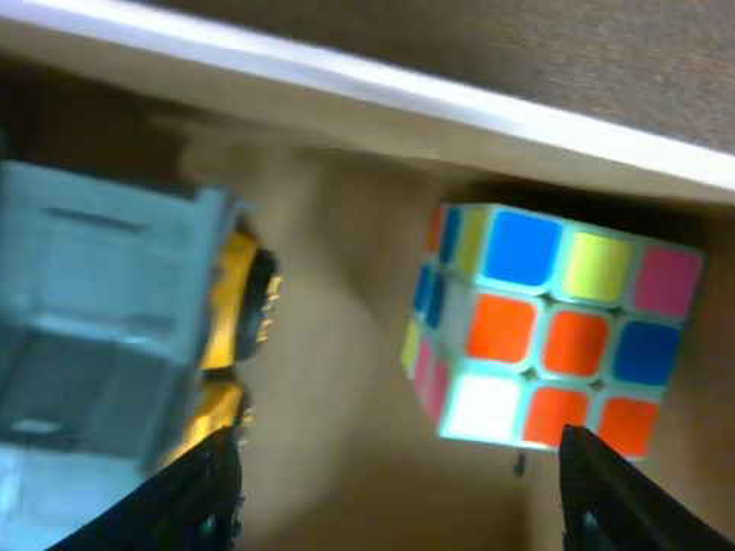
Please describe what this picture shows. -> A scrambled puzzle cube with coloured squares and a grey-blue toy vehicle with yellow and black wheels sit on a brown surface beside a pale raised edge, with two dark gripper fingers at the bottom.
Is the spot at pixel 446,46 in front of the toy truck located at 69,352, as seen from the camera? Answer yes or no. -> No.
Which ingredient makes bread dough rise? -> Yeast
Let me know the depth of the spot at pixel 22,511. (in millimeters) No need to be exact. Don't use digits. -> Ninety-two millimetres.
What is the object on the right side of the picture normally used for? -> It is a puzzle that people twist to match up the colours on each side.
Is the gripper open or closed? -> The gripper is open.
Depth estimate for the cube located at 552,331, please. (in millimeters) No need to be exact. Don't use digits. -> One hundred fifteen millimetres.
